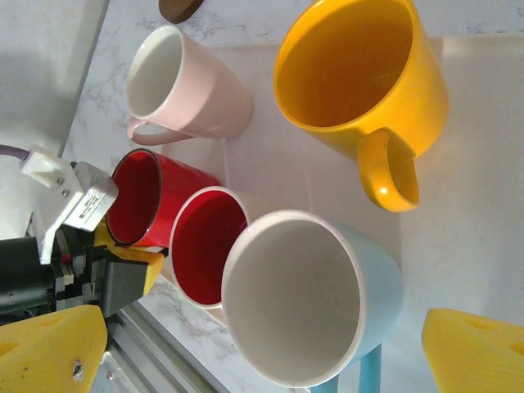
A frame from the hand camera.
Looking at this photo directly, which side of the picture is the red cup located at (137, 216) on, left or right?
left
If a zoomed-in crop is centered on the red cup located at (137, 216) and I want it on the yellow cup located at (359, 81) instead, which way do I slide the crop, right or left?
right
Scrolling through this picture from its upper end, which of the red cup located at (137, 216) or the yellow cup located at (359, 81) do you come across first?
the yellow cup
